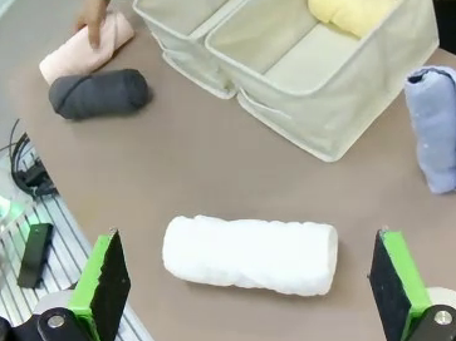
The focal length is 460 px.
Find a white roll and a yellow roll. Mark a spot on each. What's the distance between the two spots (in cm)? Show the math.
White roll: at (287, 258), depth ≈ 47.4 cm
Yellow roll: at (343, 3), depth ≈ 68.2 cm
Gap in the image plane ≈ 35.0 cm
Depth gap = 68.2 − 47.4 = 20.8 cm
Total distance = √(gap in the image plane² + depth gap²) = √(35.0² + 20.8²) = 40.7 cm
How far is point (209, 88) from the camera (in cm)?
78.1
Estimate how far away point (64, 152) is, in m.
0.835
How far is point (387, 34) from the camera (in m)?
0.552
